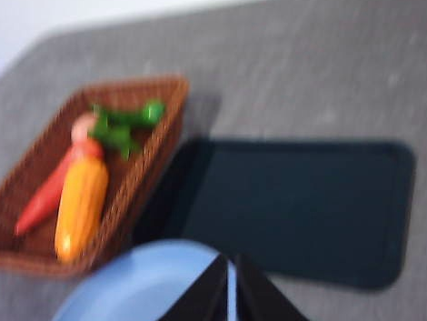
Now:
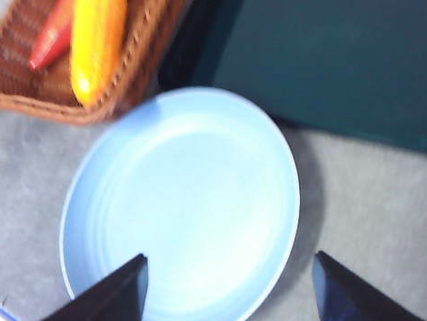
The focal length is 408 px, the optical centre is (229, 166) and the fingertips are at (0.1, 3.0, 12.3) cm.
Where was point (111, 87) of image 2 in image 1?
[91, 244]
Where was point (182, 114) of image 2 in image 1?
[153, 265]
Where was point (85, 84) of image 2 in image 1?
[68, 243]
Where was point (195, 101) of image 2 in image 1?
[166, 253]
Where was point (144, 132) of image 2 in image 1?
[117, 284]
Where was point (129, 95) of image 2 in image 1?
[107, 250]
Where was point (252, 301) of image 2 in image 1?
out of view
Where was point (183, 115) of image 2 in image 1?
[154, 267]
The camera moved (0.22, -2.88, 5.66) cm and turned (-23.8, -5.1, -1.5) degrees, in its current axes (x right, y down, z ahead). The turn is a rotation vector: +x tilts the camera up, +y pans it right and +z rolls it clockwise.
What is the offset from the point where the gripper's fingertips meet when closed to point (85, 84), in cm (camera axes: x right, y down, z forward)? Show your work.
Same point in image 1: (68, 243)
Lens distortion: small
Without the rotation = (68, 243) rotated by (23.8, 5.1, 1.5) degrees = (108, 67)
Shift in x = 108 − 85 = 23 px
Pixels from centre = 108 − 229 = -121 px
Depth = (focal length × move right − pixels from centre × move ahead) ÷ shift = (408 × 0.22 − (-121) × 5.66) ÷ 23 = (89.76 − (-684.86)) ÷ 23 = 774.62 ÷ 23 = 33.7 cm
Right of the camera = (x − centre x) × depth ÷ focal length = (85 − 229) × 33.7 ÷ 408 = -11.9 cm
Down from the camera = (y − centre y) × depth ÷ focal length = (84 − 166) × 33.7 ÷ 408 = -6.8 cm
From the fingertips = (right, down, depth) − fingertips = (-11.9, -6.8, 33.7) − (0.1, 3.0, 12.3) = (-12.0, -9.8, 21.4) cm
If I closed now, would that point be between the fingertips? no
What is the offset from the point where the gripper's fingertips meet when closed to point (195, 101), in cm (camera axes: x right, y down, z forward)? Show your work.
Same point in image 1: (166, 253)
Lens distortion: small
Without the rotation = (166, 253) rotated by (23.8, 5.1, 1.5) degrees = (203, 80)
Shift in y = 80 − 101 = -21 px
Pixels from centre = 80 − 166 = -86 px
Depth = (focal length × move down − pixels from centre × move ahead) ÷ shift = (408 × (-2.88) − (-86) × 5.66) ÷ (-21) = (-1175.04 − (-486.76)) ÷ (-21) = -688.28 ÷ (-21) = 32.8 cm
Right of the camera = (x − centre x) × depth ÷ focal length = (195 − 229) × 32.8 ÷ 408 = -2.7 cm
Down from the camera = (y − centre y) × depth ÷ focal length = (101 − 166) × 32.8 ÷ 408 = -5.2 cm
From the fingertips = (right, down, depth) − fingertips = (-2.7, -5.2, 32.8) − (0.1, 3.0, 12.3) = (-2.8, -8.2, 20.5) cm
If I closed now, would that point be between the fingertips? no
